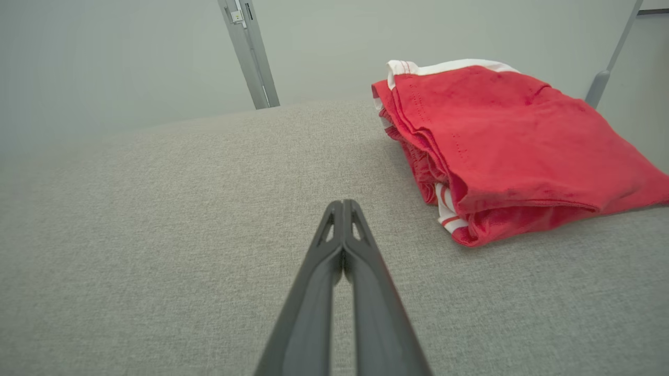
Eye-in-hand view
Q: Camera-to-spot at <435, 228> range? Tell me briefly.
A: Maybe 19.5 centimeters.
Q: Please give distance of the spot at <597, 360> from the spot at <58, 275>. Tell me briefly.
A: It comes to 38.5 centimeters.
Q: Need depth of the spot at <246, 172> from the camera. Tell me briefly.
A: Its depth is about 26.9 centimeters.
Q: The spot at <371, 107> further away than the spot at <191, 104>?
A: No.
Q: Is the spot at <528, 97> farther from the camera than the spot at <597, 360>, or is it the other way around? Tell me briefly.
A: The farther one is the spot at <528, 97>.
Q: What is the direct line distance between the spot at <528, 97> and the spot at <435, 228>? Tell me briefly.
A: About 13.9 centimeters apart.
